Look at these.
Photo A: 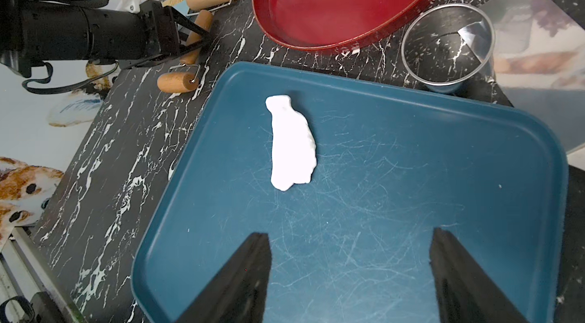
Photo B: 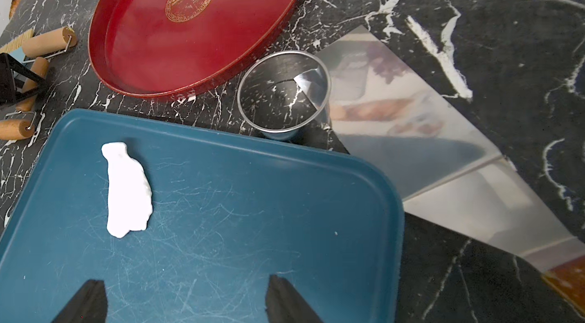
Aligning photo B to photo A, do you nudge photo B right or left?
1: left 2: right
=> 2: right
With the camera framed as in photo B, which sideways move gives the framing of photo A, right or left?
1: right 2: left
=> 2: left
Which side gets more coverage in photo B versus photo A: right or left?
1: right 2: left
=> 1: right
